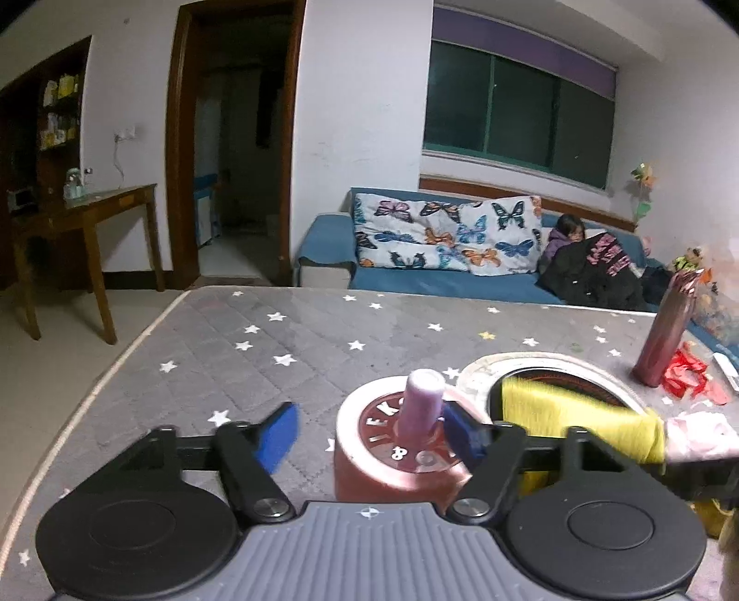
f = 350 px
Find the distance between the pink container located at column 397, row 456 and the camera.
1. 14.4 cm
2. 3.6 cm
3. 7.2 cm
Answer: 1
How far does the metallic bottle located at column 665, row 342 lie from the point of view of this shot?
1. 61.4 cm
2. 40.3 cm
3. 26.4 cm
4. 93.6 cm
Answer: 2
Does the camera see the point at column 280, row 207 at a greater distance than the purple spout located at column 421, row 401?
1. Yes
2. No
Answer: 1
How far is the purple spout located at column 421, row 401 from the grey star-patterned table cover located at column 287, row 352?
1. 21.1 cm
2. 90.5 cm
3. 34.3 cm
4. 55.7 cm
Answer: 3
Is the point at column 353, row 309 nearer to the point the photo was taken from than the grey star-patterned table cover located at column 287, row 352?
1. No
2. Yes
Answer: 1
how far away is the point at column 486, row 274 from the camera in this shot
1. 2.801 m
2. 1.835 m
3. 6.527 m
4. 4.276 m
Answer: 2
